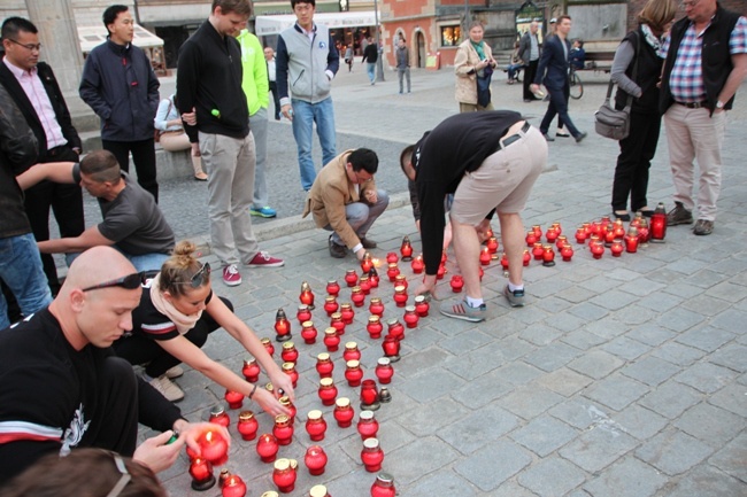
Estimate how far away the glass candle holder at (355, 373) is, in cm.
358.4
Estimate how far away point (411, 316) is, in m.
4.250
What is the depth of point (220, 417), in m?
3.137
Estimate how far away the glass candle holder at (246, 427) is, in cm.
313.4
